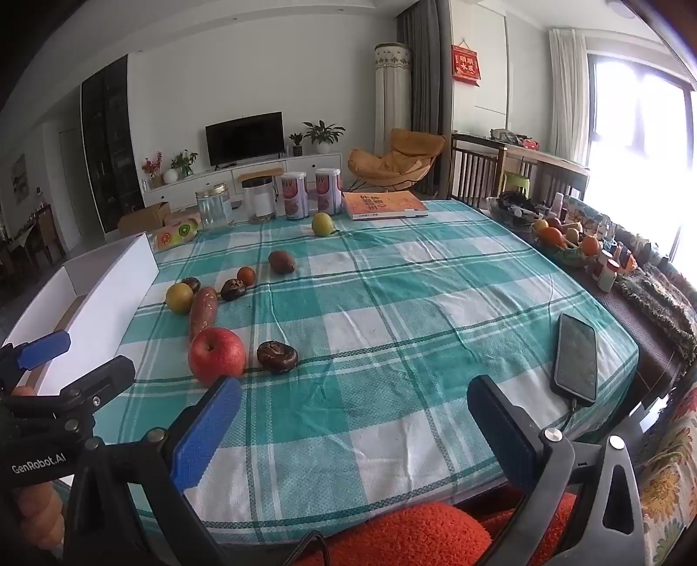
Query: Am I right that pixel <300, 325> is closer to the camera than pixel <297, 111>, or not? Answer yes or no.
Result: yes
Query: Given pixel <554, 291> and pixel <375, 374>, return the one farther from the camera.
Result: pixel <554, 291>
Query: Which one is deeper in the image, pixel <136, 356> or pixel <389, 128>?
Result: pixel <389, 128>
